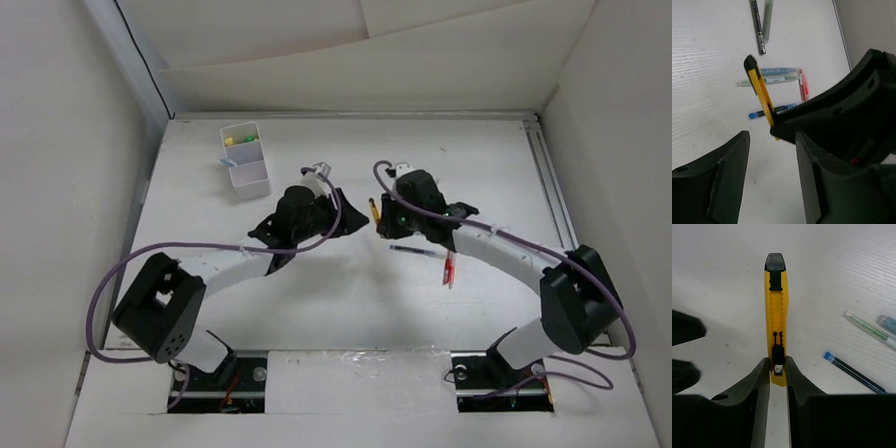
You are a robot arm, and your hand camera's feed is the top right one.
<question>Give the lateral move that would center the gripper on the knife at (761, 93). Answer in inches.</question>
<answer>Left by 0.5 in.</answer>
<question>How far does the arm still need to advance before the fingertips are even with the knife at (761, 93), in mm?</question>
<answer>47 mm.</answer>
